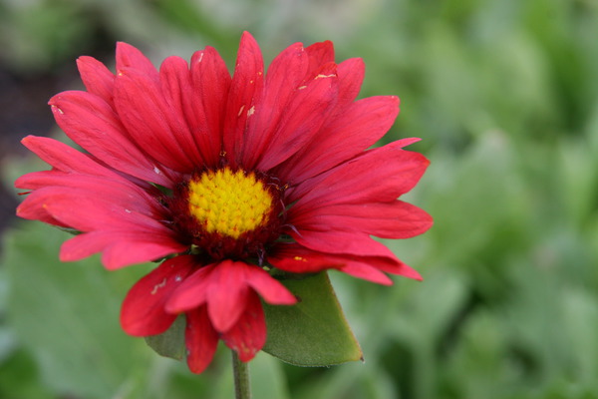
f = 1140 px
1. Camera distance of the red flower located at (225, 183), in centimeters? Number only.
22.5
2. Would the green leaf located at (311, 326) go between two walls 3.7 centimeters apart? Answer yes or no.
yes
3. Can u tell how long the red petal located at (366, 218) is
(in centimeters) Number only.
2.5
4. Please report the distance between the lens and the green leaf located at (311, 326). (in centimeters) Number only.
19.5
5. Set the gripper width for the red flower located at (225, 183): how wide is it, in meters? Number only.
0.074
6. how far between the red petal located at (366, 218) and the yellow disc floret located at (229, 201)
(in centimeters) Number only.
3.3
